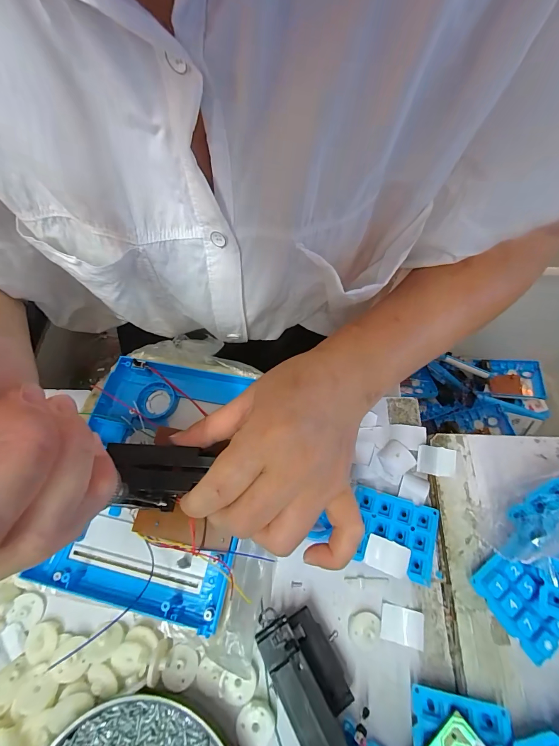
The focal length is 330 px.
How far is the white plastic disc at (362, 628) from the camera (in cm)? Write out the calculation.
Opposite edges: (365, 610), (365, 647)
True size ≈ 2.5 cm
Size in pixels = 647 - 610 = 37 px
Depth = focal length · true size / size in pixels = 330 · 2.5 / 37 = 22.3 cm
